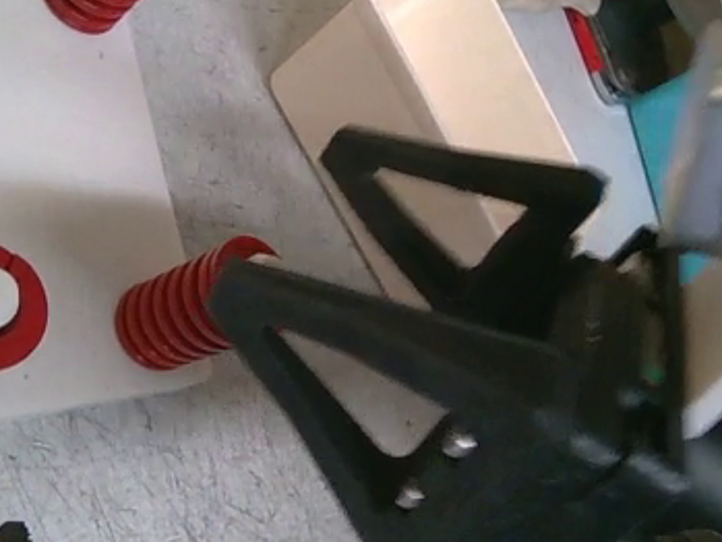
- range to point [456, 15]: 0.406 m
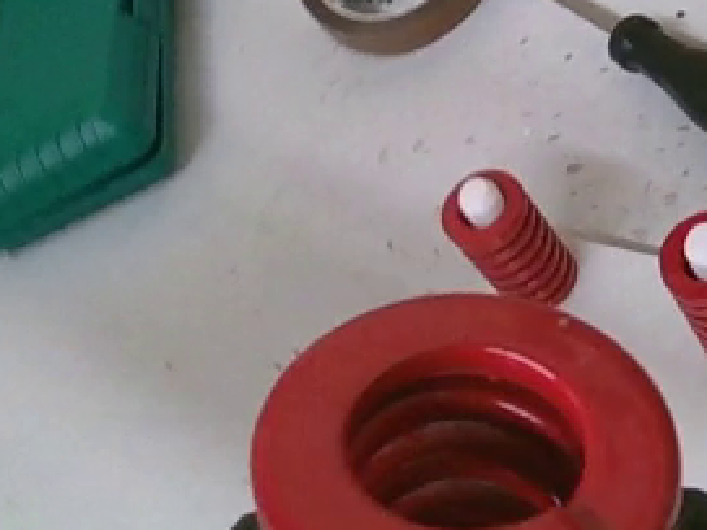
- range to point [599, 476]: 0.076 m
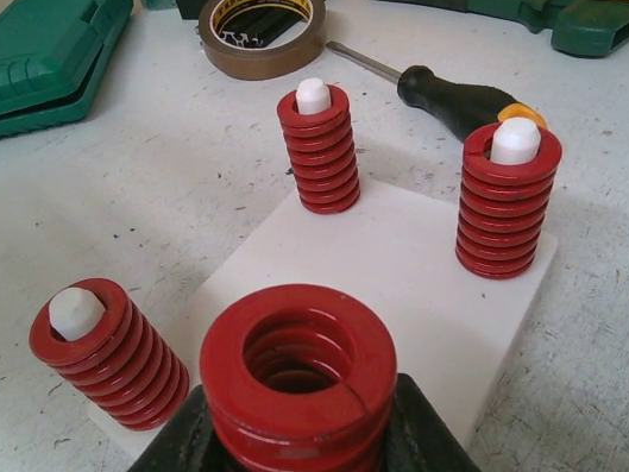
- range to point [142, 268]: 0.230 m
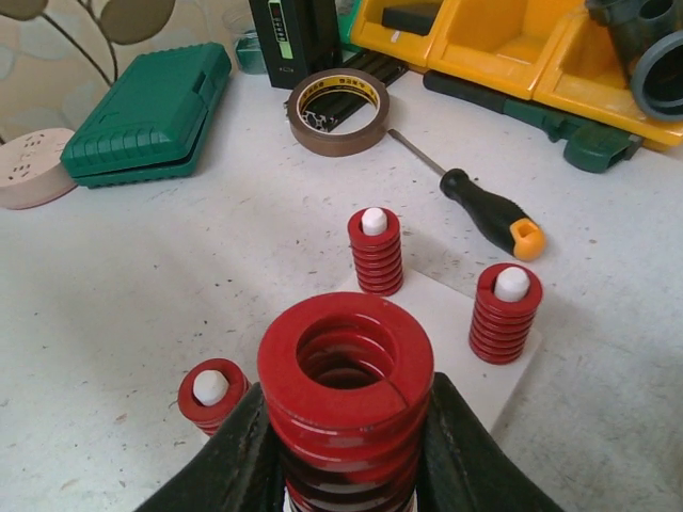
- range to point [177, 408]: 0.244 m
